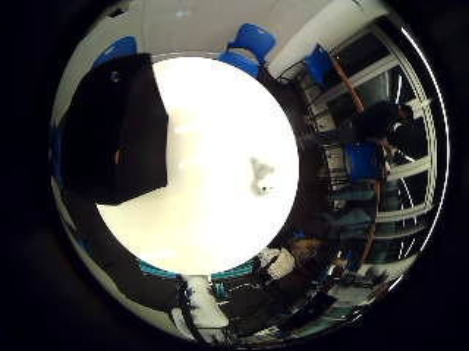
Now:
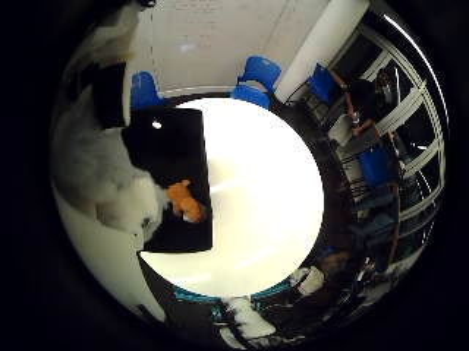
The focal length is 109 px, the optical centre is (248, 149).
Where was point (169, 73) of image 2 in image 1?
[156, 38]
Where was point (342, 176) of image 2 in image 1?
[323, 162]
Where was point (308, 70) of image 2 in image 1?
[306, 49]
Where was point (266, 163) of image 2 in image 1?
[235, 127]
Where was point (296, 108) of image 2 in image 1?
[288, 86]
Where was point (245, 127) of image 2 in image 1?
[218, 88]
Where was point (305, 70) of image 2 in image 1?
[303, 49]
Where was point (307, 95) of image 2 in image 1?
[301, 75]
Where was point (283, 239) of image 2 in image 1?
[246, 215]
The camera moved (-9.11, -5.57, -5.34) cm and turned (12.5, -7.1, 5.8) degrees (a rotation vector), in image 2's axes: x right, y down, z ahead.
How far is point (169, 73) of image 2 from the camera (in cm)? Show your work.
Match in image 1: (156, 38)
Lens distortion: too large to triangulate
Estimated depth ≈ 110.7 cm
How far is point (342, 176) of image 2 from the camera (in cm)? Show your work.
Match in image 1: (323, 162)
Lens distortion: too large to triangulate
Estimated depth ≈ 177.0 cm
